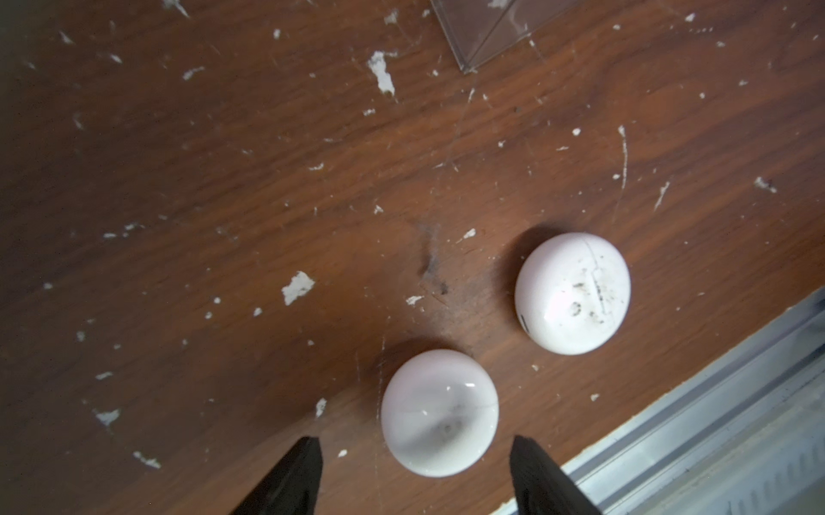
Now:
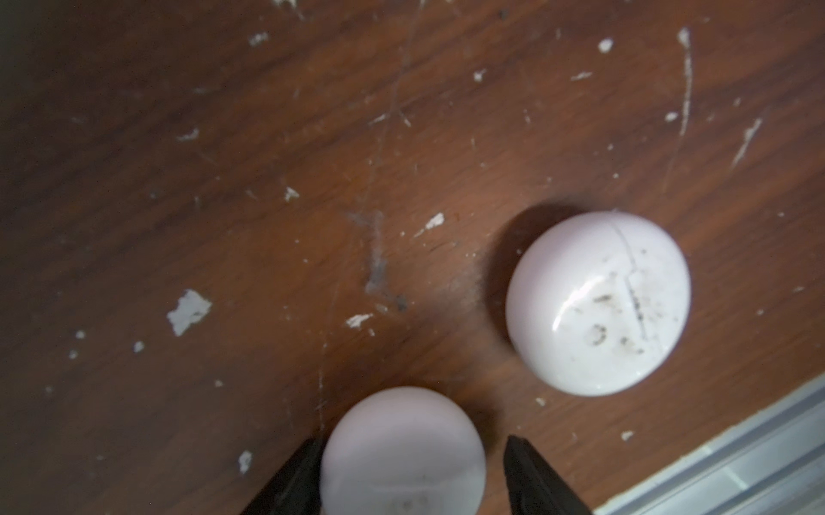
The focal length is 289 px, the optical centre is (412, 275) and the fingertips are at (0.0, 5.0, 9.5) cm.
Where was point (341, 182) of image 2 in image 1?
[412, 204]
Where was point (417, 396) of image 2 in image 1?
[452, 356]
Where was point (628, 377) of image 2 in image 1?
[595, 340]
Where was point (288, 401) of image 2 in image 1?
[358, 359]
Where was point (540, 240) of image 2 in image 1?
[537, 250]
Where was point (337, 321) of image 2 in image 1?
[400, 299]
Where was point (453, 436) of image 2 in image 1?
[477, 383]
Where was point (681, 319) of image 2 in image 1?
[626, 302]
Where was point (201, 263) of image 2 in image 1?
[311, 253]
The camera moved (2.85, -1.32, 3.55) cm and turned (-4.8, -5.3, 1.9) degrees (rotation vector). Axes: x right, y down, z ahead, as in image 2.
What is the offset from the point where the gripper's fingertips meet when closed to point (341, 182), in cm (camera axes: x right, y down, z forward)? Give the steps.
Same point in image 1: (412, 204)
Lens distortion: small
Corrected for the turn = (412, 204) rotated by (4.8, 5.3, -1.9) degrees = (436, 177)
Parallax in x = 436 − 341 = 95 px
Pixels from centre = 436 − 412 = 24 px
Depth = (focal length × move right − pixels from centre × move ahead) ÷ parallax = (289 × 2.85 − 24 × 3.55) ÷ 95 = (823.65 − 85.2) ÷ 95 = 738.45 ÷ 95 = 7.8 cm
Right of the camera = (x − centre x) × depth ÷ focal length = (341 − 412) × 7.8 ÷ 289 = -1.9 cm
Down from the camera = (y − centre y) × depth ÷ focal length = (182 − 275) × 7.8 ÷ 289 = -2.5 cm
From the fingertips = (right, down, depth) − fingertips = (-1.9, -2.5, 7.8) − (0.0, 5.0, 9.5) = (-1.9, -7.5, -1.7) cm
If I closed now, would that point be between the fingertips? no
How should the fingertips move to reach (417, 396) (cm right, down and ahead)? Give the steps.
Same point in image 1: (452, 356)
Lens distortion: small
Corrected for the turn = (452, 356) rotated by (4.8, 5.3, -1.9) degrees = (481, 330)
Parallax in y = 330 − 396 = -66 px
Pixels from centre = 330 − 275 = 55 px
Depth = (focal length × move down − pixels from centre × move ahead) ÷ parallax = (289 × (-1.32) − 55 × 3.55) ÷ (-66) = (-381.48 − 195.25) ÷ (-66) = -576.73 ÷ (-66) = 8.7 cm
Right of the camera ≈ 0.2 cm
Down from the camera ≈ 3.4 cm
From the fingertips = (right, down, depth) − fingertips = (0.2, 3.4, 8.7) − (0.0, 5.0, 9.5) = (0.2, -1.6, -0.8) cm
If I closed now, would that point be between the fingertips? no
